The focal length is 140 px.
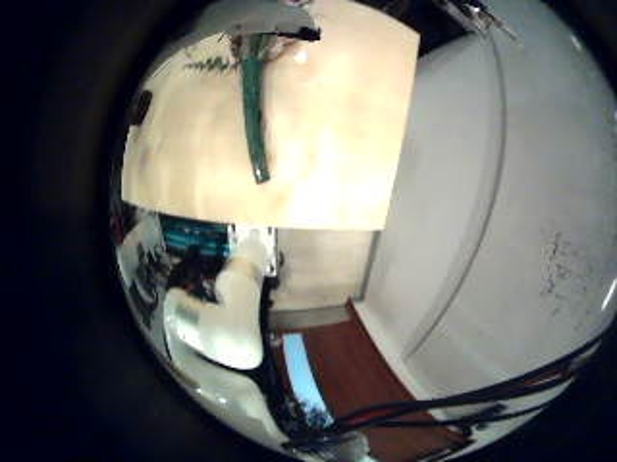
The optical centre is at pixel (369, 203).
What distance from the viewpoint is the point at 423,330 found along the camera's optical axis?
0.74m

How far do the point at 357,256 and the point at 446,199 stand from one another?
99.6 centimetres

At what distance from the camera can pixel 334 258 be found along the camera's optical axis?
1265mm

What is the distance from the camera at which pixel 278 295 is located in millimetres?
1112

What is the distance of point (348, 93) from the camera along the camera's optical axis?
11.32 inches

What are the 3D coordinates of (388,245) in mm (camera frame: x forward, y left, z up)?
(1197, -152, -355)

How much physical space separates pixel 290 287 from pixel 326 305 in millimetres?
516

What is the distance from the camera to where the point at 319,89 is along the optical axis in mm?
258

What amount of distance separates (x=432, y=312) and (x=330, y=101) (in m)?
1.12

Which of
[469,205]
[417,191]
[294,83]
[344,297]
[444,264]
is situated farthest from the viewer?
[344,297]

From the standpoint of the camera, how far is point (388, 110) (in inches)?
13.50

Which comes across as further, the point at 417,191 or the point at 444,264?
the point at 417,191

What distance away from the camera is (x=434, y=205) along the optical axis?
0.83 metres

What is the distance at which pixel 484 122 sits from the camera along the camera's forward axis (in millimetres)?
550

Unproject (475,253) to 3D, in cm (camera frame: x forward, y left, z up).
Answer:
(57.9, -50.3, -23.8)

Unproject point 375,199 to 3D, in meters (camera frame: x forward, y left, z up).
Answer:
(0.404, -0.012, 0.013)

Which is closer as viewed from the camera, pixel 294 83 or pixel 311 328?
pixel 294 83

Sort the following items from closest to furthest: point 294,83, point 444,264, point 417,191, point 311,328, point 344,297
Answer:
1. point 294,83
2. point 444,264
3. point 417,191
4. point 311,328
5. point 344,297

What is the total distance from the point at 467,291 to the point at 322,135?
88.3 cm

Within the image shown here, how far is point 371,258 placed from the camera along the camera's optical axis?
1.40 m

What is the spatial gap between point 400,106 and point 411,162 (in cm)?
70.9

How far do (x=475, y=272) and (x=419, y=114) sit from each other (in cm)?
110.1

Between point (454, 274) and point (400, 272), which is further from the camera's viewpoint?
point (400, 272)
